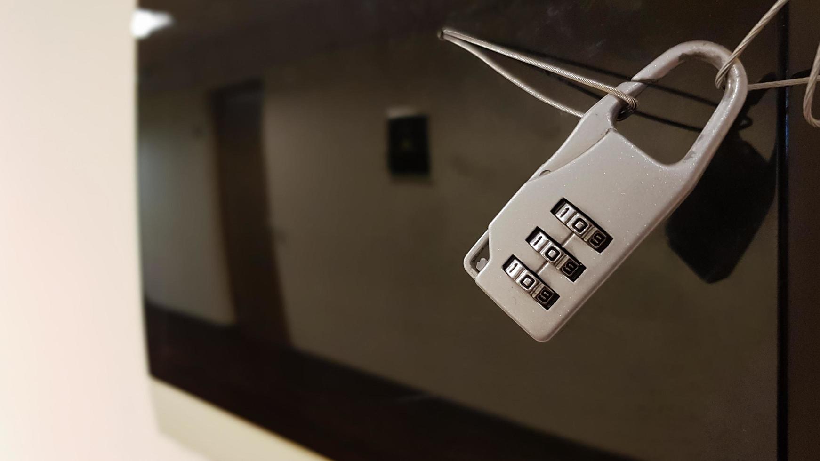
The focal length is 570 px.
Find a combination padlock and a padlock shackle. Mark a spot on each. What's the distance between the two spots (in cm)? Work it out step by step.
Combination padlock: at (592, 205), depth ≈ 10.7 cm
Padlock shackle: at (721, 110), depth ≈ 10.1 cm
Gap in the image plane ≈ 2.7 cm
Depth gap = 10.7 - 10.1 = 0.6 cm
Straight-line distance = sqrt(gap in the image plane^2 + depth gap^2) = sqrt(2.7^2 + 0.6^2) = 2.8 cm
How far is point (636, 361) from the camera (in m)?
0.12
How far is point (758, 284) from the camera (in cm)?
11.0
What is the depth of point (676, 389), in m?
0.12
